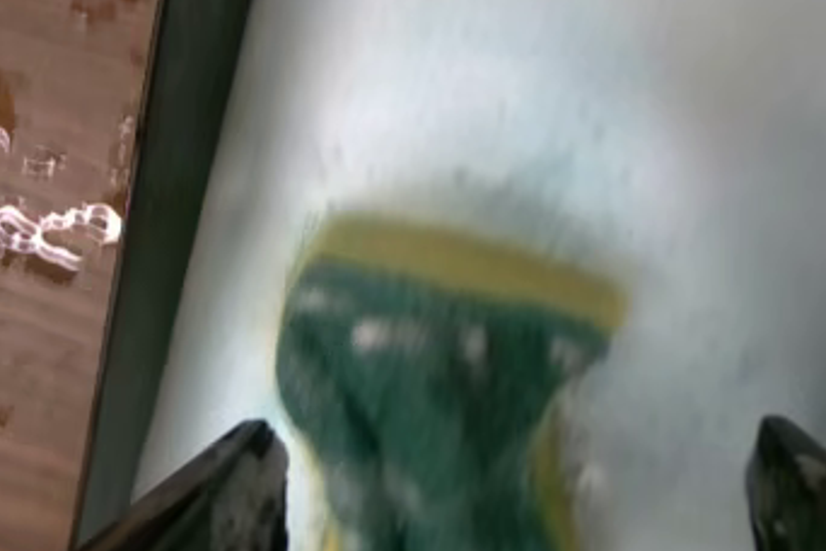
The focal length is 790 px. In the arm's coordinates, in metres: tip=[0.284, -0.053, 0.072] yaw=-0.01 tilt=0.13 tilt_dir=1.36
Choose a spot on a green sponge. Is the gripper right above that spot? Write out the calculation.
Green sponge: at (445, 327)
Where the gripper would land: (505, 220)
Offset right in the picture ≈ -0.011 m
Offset up in the picture ≈ -0.006 m
Picture right, in the arm's axes = (cos(yaw), sin(yaw)) = (cos(-0.01), sin(-0.01)) = (1.000, -0.010)
Picture up, in the arm's axes = (-sin(yaw), cos(yaw)) = (0.010, 1.000)
Move = offset right × picture right + offset up × picture up = -0.011 × (1.000, -0.010) + (-0.006) × (0.010, 1.000) = (-0.011, -0.006) m
Goal = tip + move = (0.284, -0.053) + (-0.011, -0.006) = (0.273, -0.059) m
Length of the move = √((-0.011)² + (-0.006)²) = 0.013 m
Lined up (within 0.02 m)? 0.013 < 0.02, so yes
